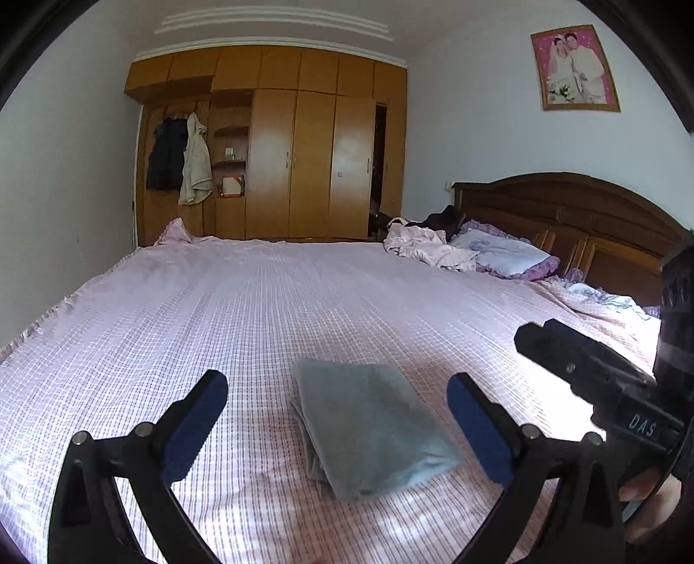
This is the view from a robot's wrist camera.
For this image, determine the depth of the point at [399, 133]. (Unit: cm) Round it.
Approximately 241 centimetres.
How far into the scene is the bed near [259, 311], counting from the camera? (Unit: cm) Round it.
It's 56 centimetres away.
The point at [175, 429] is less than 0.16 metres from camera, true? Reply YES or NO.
YES
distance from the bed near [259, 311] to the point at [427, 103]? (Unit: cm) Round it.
~264 centimetres
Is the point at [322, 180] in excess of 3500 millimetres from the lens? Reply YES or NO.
NO
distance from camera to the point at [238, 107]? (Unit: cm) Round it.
Approximately 229 centimetres.
